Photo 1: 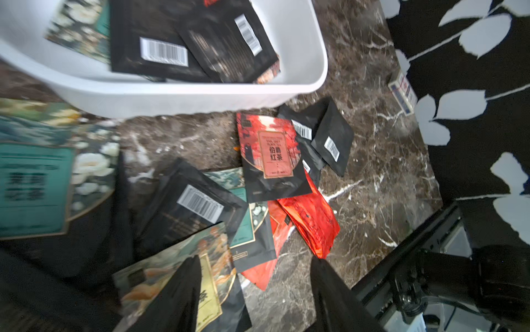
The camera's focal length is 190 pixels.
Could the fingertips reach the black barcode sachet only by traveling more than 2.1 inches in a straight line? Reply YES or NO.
YES

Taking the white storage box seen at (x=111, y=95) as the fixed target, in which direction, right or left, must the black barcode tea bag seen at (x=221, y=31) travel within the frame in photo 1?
left

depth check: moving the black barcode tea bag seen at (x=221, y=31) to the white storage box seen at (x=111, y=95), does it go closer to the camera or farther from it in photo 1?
closer

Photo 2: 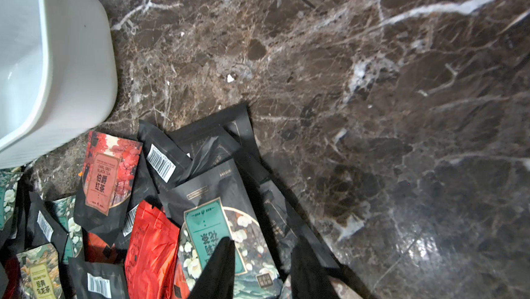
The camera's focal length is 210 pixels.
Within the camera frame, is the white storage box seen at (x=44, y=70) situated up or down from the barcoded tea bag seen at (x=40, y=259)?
up

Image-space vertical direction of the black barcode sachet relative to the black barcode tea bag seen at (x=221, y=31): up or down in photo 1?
down

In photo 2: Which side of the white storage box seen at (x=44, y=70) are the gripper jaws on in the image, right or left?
right

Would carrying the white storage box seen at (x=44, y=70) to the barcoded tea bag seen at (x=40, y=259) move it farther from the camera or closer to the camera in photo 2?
farther

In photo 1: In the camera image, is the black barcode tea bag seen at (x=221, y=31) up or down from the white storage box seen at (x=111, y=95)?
up

